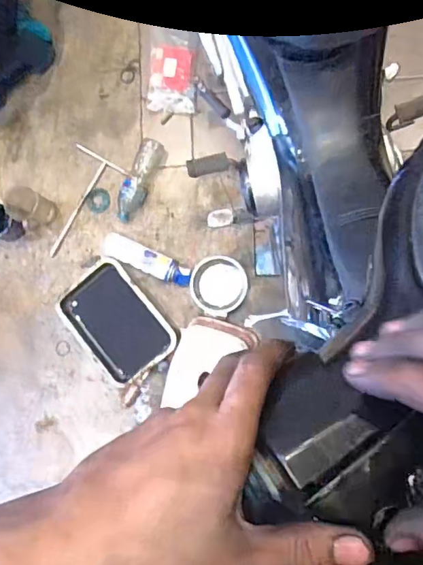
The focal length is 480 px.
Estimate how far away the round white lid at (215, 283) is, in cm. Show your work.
Opposite edges: (219, 255), (219, 317)
Physical size ~ 16.3 cm
Size in the image = 317 - 255 = 62 px
Distance = focal length * physical size / size in the image = 480 * 16.3 / 62 = 126.2 cm
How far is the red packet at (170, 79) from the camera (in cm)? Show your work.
Opposite edges: (169, 44), (169, 113)
Physical size ~ 19.0 cm
Size in the image = 113 - 44 = 69 px
Distance = focal length * physical size / size in the image = 480 * 19.0 / 69 = 132.2 cm
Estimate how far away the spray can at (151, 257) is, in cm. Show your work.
Opposite edges: (103, 240), (189, 279)
Physical size ~ 25.2 cm
Size in the image = sqrt((189 - 103)**2 + (279 - 240)**2) = 94 px
Distance = focal length * physical size / size in the image = 480 * 25.2 / 94 = 128.7 cm
